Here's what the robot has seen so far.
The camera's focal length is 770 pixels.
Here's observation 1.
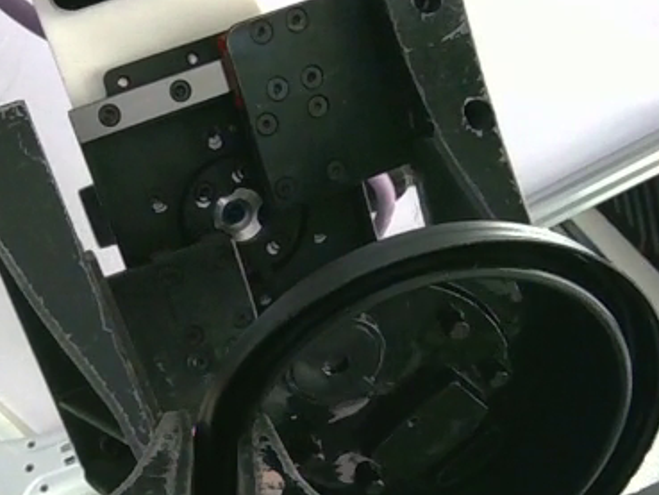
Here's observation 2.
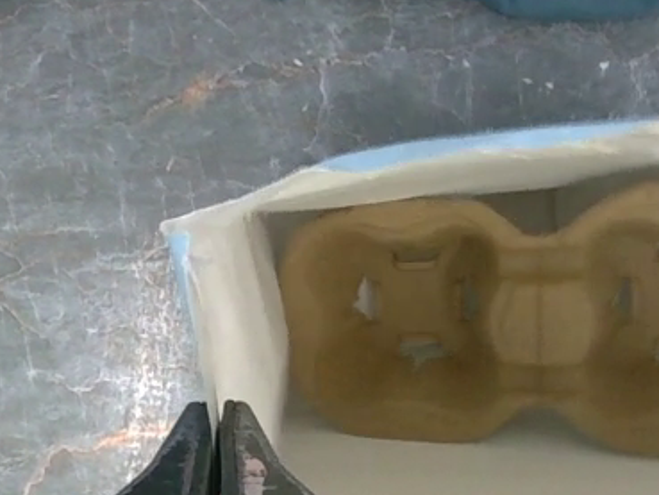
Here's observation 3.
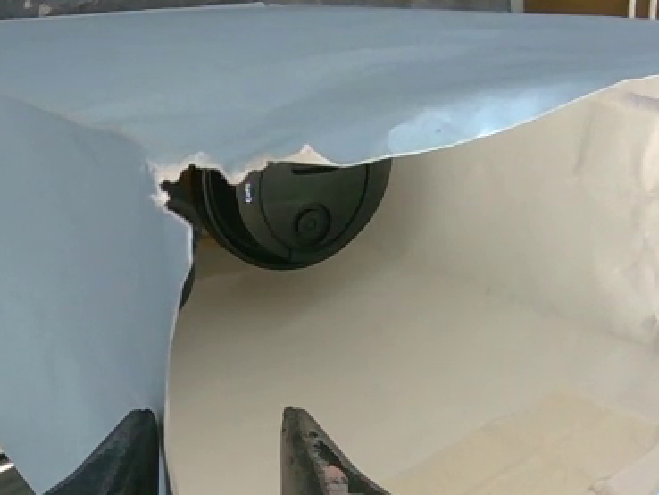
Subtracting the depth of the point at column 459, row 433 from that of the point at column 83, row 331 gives -11.1 centimetres.
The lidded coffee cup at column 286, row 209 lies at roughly 30.8 centimetres from the camera.
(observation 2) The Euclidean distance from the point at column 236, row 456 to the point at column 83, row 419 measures 30.0 centimetres.
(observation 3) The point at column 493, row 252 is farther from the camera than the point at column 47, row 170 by 18.0 centimetres.
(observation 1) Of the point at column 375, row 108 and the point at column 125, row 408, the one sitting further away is the point at column 375, row 108.
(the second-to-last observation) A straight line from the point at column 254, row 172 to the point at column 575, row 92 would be 15.7 centimetres long.
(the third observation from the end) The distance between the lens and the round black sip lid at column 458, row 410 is 16.8 centimetres.
